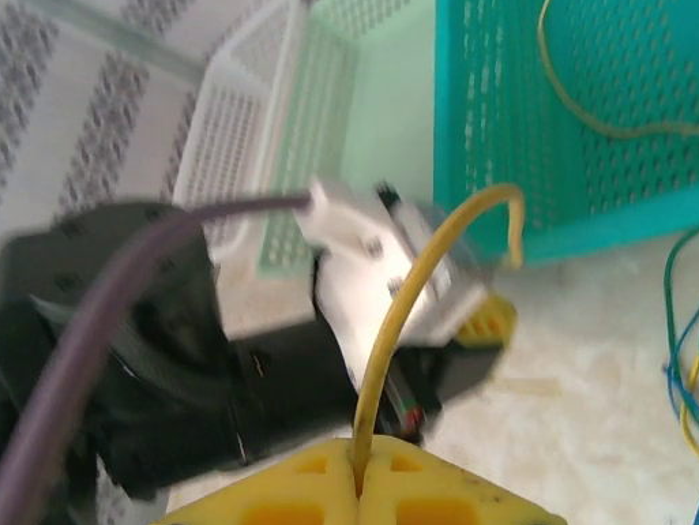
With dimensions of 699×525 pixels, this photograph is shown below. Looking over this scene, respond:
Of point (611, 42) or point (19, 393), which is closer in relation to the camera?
point (19, 393)

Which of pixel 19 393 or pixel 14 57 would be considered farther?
pixel 14 57

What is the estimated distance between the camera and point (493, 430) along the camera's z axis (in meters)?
0.375

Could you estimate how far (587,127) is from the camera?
37.7 cm

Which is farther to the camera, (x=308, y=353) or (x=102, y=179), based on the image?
(x=102, y=179)

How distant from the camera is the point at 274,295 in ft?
2.231

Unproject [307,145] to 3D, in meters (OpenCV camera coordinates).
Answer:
(-0.047, -0.131, 0.603)

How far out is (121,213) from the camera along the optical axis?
0.187 metres

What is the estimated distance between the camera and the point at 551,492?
0.330 meters

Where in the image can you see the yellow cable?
(397,325)

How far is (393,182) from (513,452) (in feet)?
0.940

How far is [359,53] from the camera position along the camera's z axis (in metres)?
0.659

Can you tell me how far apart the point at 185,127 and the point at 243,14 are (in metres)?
0.223

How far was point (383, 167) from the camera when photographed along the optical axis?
1.850 ft

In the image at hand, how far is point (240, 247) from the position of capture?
55.2 cm

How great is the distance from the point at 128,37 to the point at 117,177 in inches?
8.55

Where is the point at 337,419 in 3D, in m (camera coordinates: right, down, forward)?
(-0.005, 0.068, 0.233)

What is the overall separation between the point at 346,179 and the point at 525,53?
0.850ft
